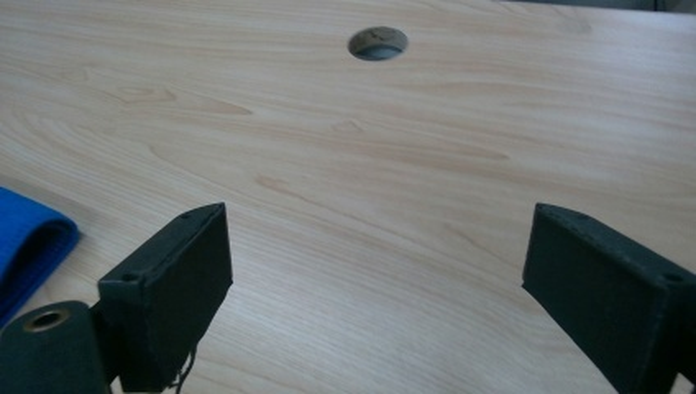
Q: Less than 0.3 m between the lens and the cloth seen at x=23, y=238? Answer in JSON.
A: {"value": true}
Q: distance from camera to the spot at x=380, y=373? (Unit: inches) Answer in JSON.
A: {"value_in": 6.1}
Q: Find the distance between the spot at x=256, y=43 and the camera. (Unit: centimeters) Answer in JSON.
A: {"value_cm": 31.5}
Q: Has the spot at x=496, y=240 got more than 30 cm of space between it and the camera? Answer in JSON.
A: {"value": false}
